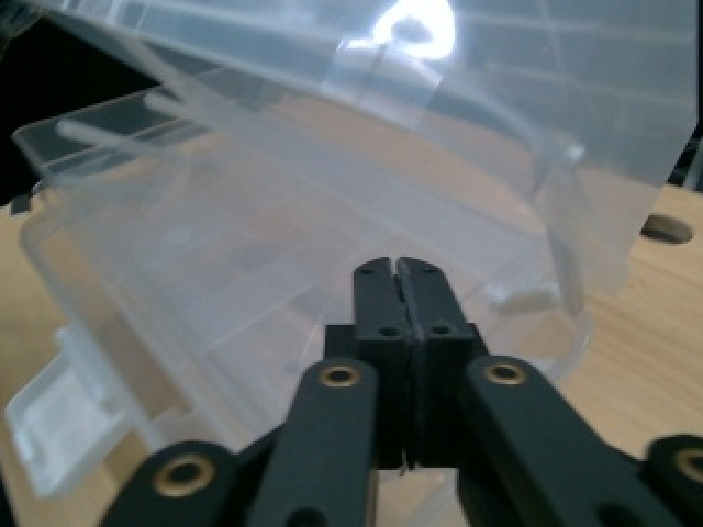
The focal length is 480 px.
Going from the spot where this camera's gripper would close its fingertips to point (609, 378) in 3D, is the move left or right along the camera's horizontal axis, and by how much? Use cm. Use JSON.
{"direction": "right", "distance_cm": 16.0}

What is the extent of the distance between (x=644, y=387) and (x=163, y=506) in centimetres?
33.2

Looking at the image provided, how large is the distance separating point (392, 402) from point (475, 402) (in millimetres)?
18

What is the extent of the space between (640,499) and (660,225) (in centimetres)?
47.2

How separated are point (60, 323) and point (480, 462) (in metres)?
0.413

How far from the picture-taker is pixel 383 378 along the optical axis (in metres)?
0.080

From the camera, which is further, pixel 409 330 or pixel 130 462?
pixel 130 462

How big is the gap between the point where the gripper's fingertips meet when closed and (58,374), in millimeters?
224

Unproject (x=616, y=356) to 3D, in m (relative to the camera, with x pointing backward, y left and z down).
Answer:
(-0.324, -0.181, 0.064)

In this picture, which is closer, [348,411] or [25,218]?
[348,411]

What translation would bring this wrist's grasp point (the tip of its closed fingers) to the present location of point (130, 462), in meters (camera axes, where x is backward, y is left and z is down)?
(-0.176, 0.144, 0.112)

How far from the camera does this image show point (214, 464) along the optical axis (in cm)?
5.6

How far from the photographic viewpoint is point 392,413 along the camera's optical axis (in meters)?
0.081

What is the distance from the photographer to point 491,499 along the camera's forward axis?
2.72 inches

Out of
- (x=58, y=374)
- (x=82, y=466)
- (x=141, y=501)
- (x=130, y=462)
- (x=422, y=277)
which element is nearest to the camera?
(x=141, y=501)

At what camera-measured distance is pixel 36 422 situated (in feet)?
0.782

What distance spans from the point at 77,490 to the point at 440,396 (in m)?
0.286

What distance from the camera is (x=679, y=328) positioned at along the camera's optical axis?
13.32 inches

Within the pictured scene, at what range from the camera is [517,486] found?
0.179ft

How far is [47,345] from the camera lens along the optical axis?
0.374 m

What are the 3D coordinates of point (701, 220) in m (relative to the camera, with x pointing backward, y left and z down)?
(-0.437, -0.325, -0.040)

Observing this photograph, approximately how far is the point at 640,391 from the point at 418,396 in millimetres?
286

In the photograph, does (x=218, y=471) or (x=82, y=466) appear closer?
(x=218, y=471)

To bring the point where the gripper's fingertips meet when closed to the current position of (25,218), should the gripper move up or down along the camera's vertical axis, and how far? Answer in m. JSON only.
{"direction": "up", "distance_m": 0.059}

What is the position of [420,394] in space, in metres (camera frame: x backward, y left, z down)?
(-0.080, -0.012, 0.022)

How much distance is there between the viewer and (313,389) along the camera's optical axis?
6.8 cm

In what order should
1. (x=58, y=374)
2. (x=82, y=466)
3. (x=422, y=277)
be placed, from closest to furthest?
(x=422, y=277) → (x=82, y=466) → (x=58, y=374)
